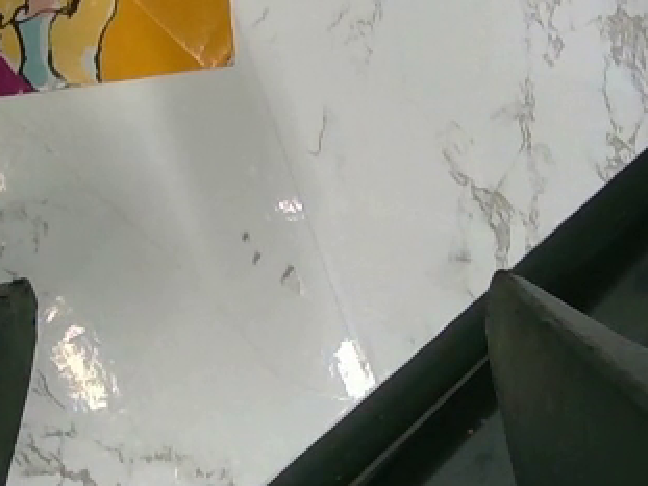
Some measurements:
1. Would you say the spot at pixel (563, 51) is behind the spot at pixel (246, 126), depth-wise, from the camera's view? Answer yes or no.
yes
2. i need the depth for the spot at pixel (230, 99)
0.200 meters
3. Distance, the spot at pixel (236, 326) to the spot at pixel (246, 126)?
0.051 meters
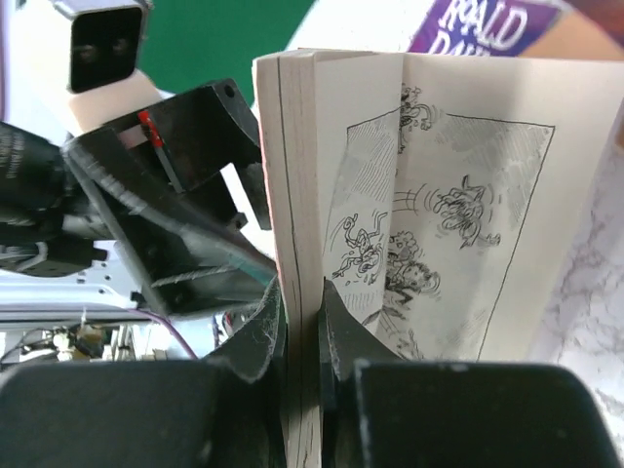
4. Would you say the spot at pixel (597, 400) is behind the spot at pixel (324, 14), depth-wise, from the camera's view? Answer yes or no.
no
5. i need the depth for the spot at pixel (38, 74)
0.183 meters
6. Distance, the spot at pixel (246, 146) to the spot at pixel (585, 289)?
0.211 meters
